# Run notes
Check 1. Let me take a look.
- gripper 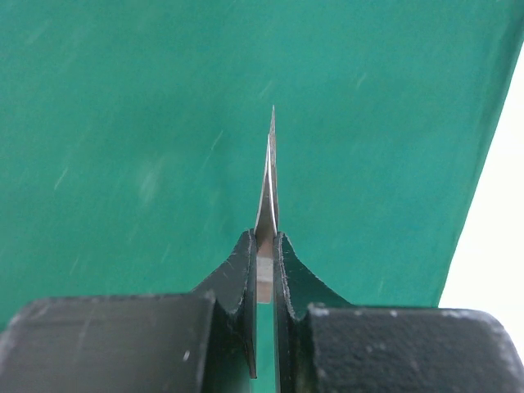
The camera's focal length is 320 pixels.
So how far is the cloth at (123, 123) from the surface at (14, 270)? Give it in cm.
13.5 cm
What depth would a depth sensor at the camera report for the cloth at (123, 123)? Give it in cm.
18.0 cm
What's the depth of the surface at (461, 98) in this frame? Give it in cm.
19.6 cm
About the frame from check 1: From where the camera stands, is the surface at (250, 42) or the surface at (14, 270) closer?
the surface at (250, 42)
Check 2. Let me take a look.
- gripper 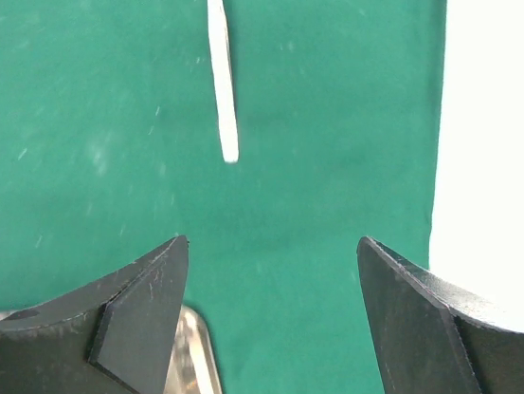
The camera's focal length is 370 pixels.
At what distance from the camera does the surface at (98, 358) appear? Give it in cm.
7.5 cm
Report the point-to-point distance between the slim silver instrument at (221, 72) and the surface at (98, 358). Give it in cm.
18.7 cm
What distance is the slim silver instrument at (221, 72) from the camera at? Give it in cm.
22.8 cm
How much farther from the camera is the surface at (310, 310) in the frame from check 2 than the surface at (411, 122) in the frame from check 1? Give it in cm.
9.4 cm
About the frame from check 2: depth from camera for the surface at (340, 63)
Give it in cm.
22.3 cm
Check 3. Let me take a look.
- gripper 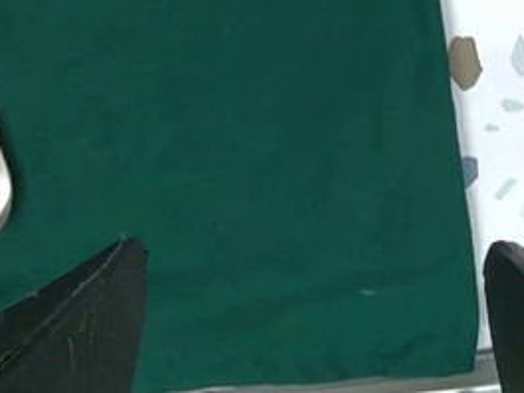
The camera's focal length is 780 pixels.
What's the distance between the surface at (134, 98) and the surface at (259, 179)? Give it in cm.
5.7 cm
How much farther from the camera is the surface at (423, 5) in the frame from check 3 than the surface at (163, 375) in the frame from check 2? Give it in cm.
15.1 cm
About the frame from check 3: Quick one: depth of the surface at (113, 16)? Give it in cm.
28.7 cm
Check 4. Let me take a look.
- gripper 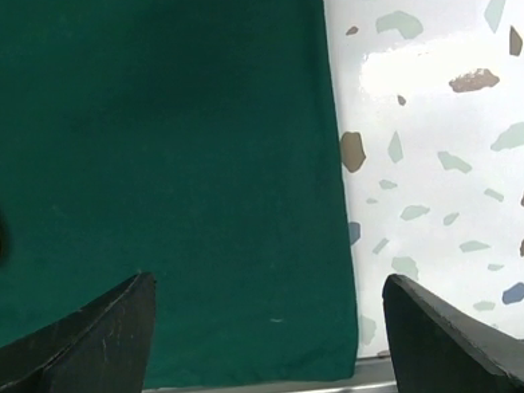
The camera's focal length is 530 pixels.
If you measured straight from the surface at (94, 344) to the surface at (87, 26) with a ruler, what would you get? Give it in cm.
16.9 cm
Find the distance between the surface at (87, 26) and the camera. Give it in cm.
22.8 cm
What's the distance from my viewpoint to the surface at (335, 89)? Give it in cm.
23.7 cm
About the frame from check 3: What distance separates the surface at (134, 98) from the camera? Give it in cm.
30.1 cm
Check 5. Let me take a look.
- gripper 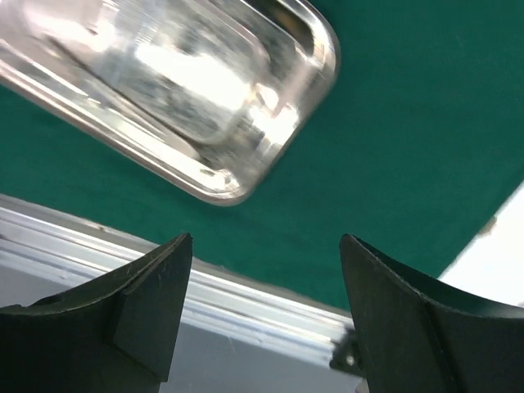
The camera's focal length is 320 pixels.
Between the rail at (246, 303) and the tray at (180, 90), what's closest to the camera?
the tray
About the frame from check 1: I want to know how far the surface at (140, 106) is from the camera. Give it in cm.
17.7 cm
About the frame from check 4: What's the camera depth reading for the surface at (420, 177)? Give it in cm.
25.5 cm
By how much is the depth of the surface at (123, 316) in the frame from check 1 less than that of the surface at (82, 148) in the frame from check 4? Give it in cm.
22.1 cm
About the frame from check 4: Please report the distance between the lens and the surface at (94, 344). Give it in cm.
9.8 cm
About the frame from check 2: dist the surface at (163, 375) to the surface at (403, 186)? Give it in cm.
19.7 cm
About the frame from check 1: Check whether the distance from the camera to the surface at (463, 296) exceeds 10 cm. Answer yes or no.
yes
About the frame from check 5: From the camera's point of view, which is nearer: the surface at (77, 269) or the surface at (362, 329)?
the surface at (362, 329)
